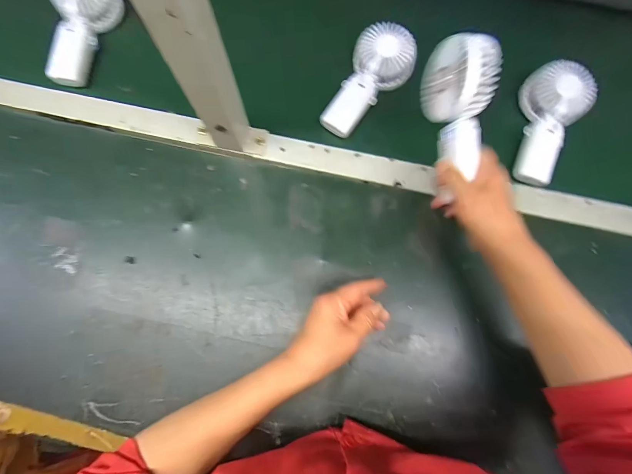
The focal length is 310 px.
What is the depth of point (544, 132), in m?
0.432
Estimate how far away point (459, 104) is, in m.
0.311
